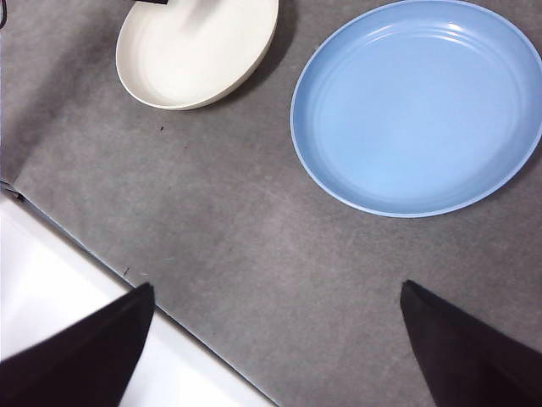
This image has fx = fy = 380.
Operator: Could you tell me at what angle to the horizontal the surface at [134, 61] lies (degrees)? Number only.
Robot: 34
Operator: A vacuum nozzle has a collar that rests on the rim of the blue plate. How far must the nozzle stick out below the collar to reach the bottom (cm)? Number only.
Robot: 1.9
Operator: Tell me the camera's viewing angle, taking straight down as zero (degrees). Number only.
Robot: 26
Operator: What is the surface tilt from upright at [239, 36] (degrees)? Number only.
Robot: 86
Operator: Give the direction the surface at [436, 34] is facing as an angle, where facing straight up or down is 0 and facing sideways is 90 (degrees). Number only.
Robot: 1
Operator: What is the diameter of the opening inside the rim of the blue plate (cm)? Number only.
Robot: 19.0
